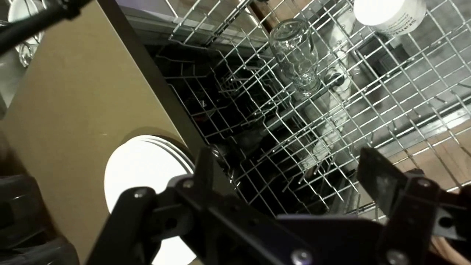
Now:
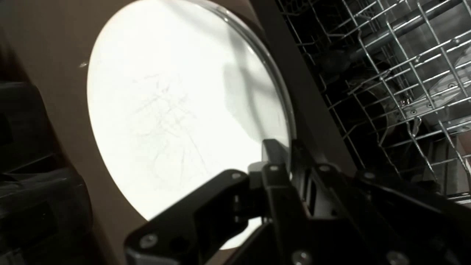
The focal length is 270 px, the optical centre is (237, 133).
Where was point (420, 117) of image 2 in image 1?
[308, 169]
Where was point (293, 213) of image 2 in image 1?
on the gripper
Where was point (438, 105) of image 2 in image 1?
[319, 159]
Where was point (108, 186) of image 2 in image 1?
hidden
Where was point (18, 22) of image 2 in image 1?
[22, 132]
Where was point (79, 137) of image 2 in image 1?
[72, 212]
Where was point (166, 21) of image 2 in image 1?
[141, 149]
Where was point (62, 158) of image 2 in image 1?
[54, 231]
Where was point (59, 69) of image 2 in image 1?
[58, 164]
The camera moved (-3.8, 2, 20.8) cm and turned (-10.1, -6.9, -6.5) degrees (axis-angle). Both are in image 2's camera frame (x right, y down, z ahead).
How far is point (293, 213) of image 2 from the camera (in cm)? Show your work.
In image 1: it moves with the camera, so can't triangulate
Estimated depth ≈ 8.9 cm
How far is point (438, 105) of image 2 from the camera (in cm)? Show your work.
In image 1: (319, 159)
Lens distortion: small
Without the rotation = (319, 159) rotated by (10.1, 6.9, 6.5) degrees = (355, 123)
Shift in x = 355 - 438 = -83 px
Pixels from centre = 355 - 237 = 118 px
Depth = (focal length × move right - pixels from centre × move ahead) / shift = (270 × (-3.8) - 118 × 20.8) / (-83) = (-1026 - 2454.4) / (-83) = -3480.4 / (-83) = 41.9 cm
